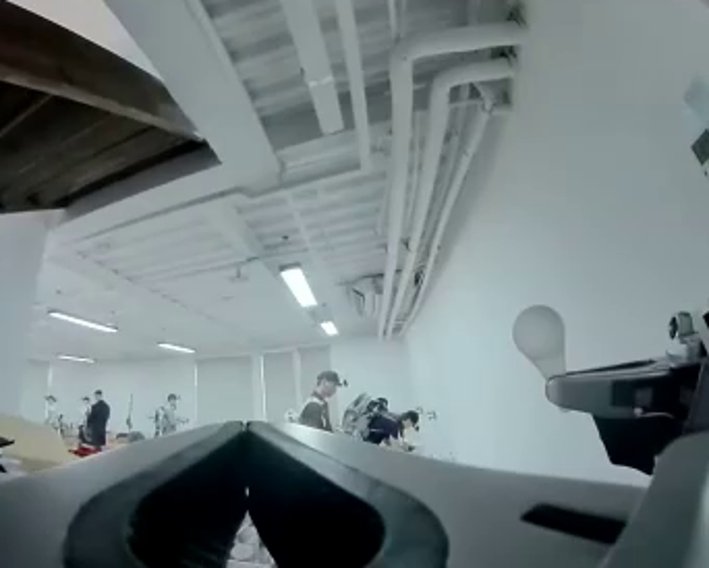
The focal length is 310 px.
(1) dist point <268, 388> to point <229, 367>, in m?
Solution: The distance is about 0.798 m.
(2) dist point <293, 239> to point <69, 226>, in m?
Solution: The distance is about 1.859 m.
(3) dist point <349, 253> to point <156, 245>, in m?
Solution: The distance is about 1.917 m.
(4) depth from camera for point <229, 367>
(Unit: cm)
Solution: Roughly 513.4 cm from the viewpoint.
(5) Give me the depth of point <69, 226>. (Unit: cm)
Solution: Point <69, 226> sits about 143.7 cm away.
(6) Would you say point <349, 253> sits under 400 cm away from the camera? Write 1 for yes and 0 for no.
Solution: 1
